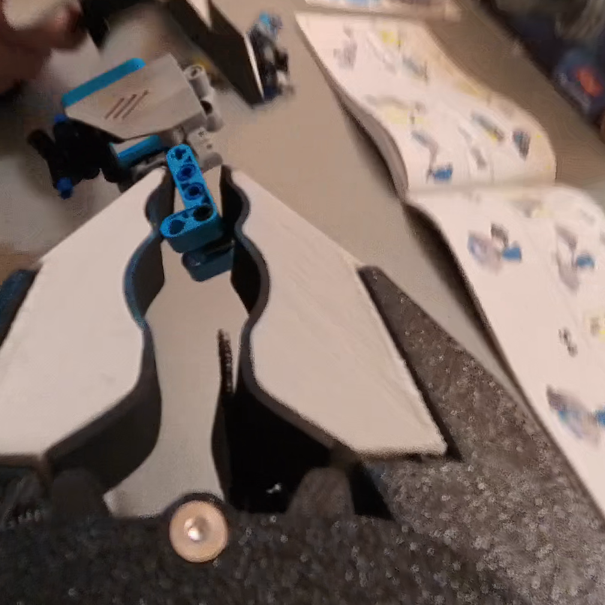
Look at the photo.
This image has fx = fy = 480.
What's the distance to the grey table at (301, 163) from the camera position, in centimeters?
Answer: 28.5
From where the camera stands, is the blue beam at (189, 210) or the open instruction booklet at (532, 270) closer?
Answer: blue beam
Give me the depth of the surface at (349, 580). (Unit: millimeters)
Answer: 55
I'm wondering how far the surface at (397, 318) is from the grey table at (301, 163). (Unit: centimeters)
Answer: 21.4
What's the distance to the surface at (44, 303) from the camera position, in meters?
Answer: 0.080
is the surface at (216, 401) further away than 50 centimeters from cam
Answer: no
